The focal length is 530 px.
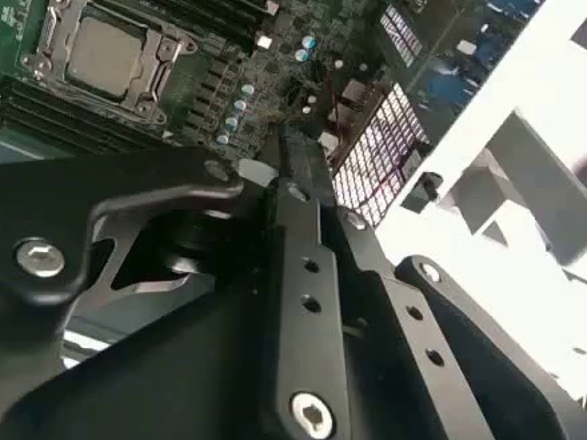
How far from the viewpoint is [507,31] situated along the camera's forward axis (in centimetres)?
21.0

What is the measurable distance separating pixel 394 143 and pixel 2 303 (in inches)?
9.31

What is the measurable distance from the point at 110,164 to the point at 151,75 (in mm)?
257

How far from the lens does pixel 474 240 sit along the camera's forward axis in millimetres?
447

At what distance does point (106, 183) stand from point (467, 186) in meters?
0.36

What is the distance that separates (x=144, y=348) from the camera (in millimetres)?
73

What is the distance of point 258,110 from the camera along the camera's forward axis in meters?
0.36

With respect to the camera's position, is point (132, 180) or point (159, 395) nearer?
point (159, 395)

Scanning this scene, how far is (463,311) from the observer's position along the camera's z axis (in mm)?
114

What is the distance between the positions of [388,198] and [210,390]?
0.563 feet

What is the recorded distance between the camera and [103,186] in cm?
9.2

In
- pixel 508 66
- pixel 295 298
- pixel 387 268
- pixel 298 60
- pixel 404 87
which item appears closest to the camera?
pixel 295 298

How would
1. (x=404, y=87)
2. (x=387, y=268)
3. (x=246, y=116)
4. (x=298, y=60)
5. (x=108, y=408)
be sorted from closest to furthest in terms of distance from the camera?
1. (x=108, y=408)
2. (x=387, y=268)
3. (x=404, y=87)
4. (x=298, y=60)
5. (x=246, y=116)

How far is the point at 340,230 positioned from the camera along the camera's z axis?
0.13m

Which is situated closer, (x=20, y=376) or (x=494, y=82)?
(x=20, y=376)

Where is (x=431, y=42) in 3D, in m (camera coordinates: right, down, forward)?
(0.060, -0.078, 0.230)

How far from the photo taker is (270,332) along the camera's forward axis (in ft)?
0.26

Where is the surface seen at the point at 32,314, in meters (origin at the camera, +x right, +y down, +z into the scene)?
(-0.034, 0.012, 0.068)

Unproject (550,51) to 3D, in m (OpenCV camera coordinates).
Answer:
(0.089, -0.059, 0.185)

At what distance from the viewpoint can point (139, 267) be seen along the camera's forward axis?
10.8 centimetres

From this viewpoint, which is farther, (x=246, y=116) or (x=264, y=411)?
(x=246, y=116)

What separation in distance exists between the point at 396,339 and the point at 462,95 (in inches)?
6.17
